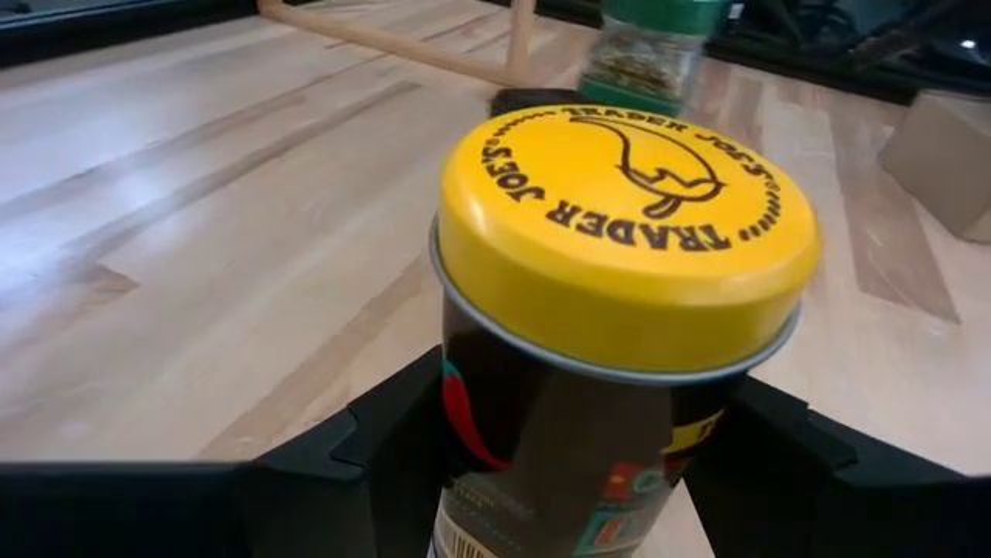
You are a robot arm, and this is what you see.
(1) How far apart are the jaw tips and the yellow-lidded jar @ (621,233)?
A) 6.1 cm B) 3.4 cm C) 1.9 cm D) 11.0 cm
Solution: A
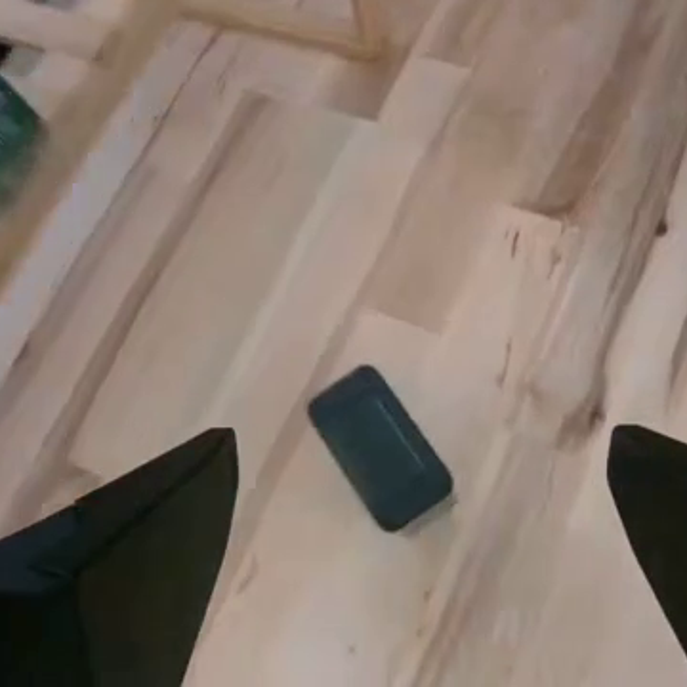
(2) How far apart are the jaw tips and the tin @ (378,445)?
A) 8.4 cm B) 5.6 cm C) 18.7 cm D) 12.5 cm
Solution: D
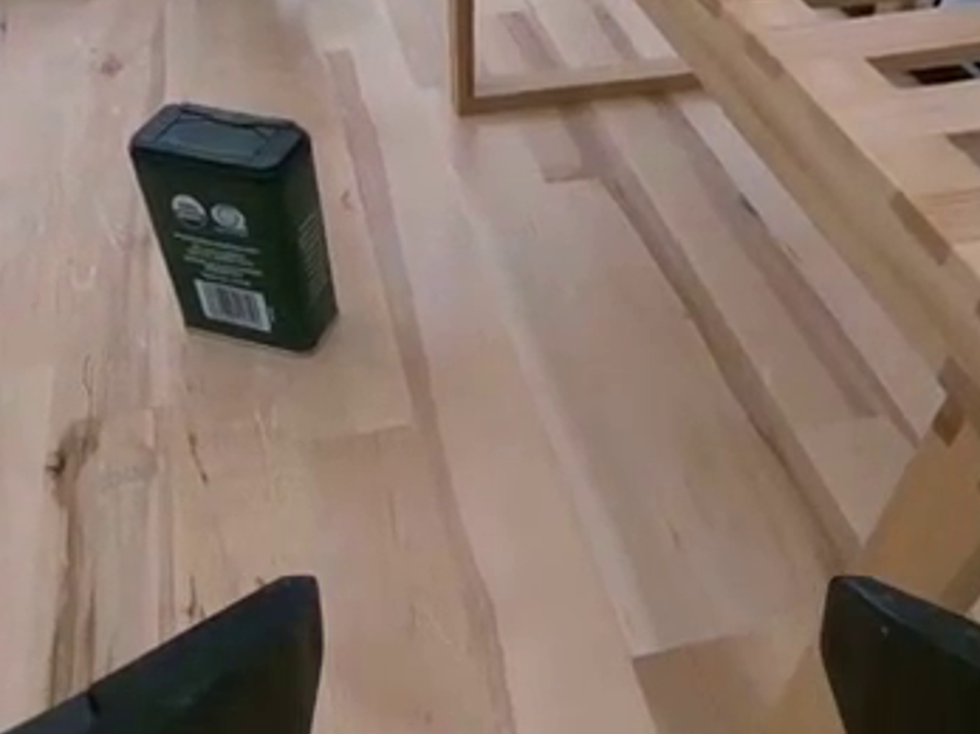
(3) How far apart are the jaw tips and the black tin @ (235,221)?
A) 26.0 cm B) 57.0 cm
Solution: A
